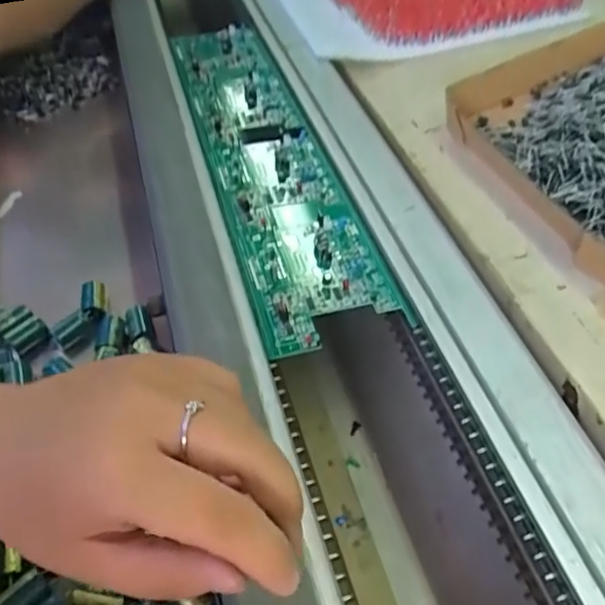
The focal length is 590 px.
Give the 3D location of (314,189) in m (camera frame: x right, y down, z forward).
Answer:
(0.009, -0.090, 0.472)

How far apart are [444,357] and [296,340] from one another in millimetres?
90

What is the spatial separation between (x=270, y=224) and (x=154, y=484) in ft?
0.950

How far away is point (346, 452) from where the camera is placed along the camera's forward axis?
430 millimetres

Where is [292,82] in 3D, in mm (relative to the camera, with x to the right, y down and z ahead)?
(-10, -219, 587)

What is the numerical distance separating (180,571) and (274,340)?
0.187 m

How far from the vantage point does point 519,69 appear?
1.713 ft

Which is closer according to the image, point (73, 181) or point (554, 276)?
point (554, 276)

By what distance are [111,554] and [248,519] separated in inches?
1.89

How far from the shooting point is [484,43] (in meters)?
0.603

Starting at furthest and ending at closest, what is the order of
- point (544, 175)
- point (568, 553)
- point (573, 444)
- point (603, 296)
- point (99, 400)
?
point (544, 175)
point (603, 296)
point (573, 444)
point (568, 553)
point (99, 400)

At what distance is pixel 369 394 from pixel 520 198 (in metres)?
0.189

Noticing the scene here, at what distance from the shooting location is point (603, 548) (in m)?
0.267

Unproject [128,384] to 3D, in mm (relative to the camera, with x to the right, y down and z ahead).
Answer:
(-56, 27, 191)

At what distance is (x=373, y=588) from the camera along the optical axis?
1.217ft

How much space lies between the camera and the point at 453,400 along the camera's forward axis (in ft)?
1.112

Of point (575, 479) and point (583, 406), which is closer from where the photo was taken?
point (575, 479)

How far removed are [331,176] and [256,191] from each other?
6.3 cm

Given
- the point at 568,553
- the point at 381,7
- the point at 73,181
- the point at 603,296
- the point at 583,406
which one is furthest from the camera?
the point at 73,181

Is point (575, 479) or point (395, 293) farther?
point (395, 293)

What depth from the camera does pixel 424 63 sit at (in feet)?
1.880

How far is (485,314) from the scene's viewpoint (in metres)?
0.379

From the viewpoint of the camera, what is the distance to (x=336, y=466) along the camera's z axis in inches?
16.76
